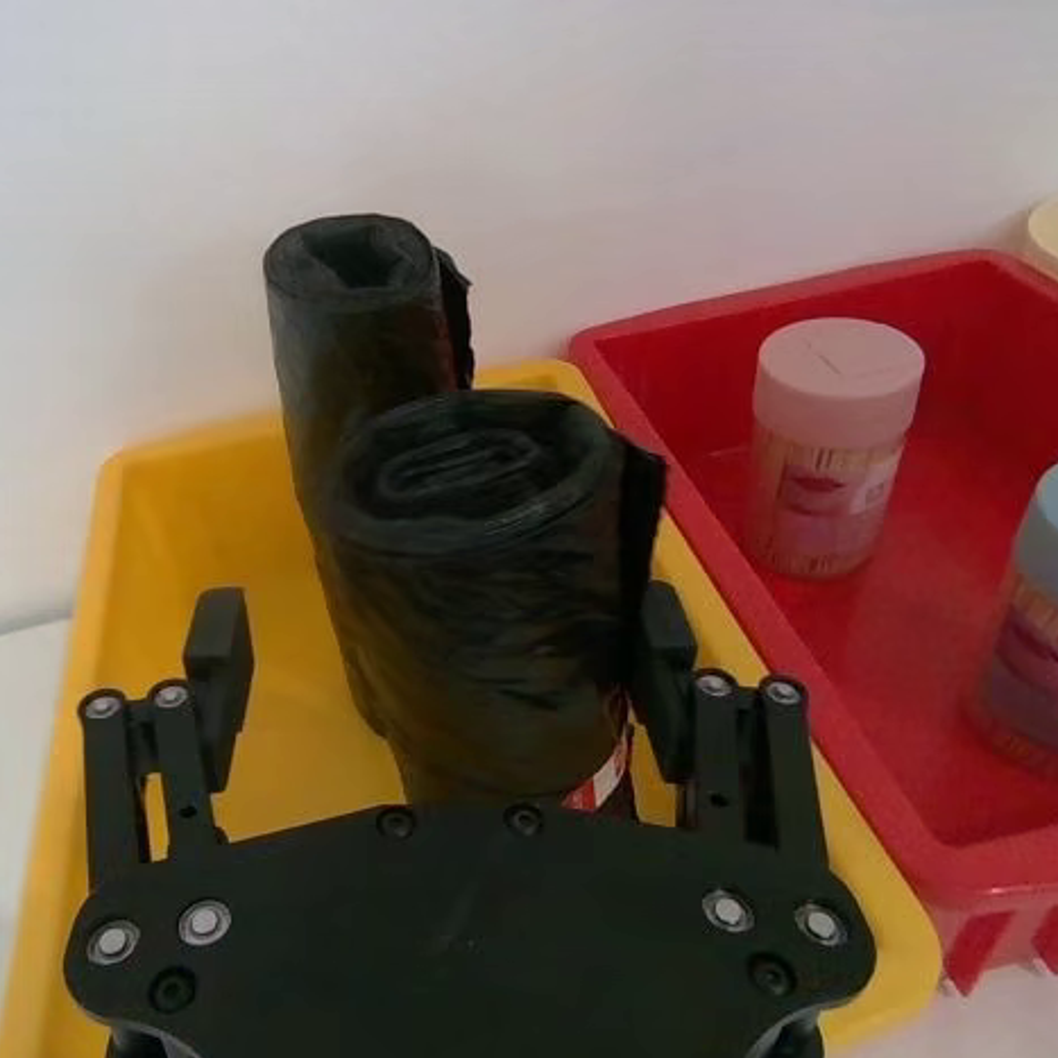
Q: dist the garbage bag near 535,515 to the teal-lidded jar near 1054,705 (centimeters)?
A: About 20.4cm.
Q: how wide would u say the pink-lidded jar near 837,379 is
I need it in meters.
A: About 0.047m.
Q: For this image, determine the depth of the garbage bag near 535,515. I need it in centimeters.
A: About 13.1cm.
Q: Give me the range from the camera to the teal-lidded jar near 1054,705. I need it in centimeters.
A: About 24.6cm.
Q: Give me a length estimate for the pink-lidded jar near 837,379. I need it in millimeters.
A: About 95mm.
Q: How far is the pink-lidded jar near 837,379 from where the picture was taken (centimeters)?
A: About 29.2cm.
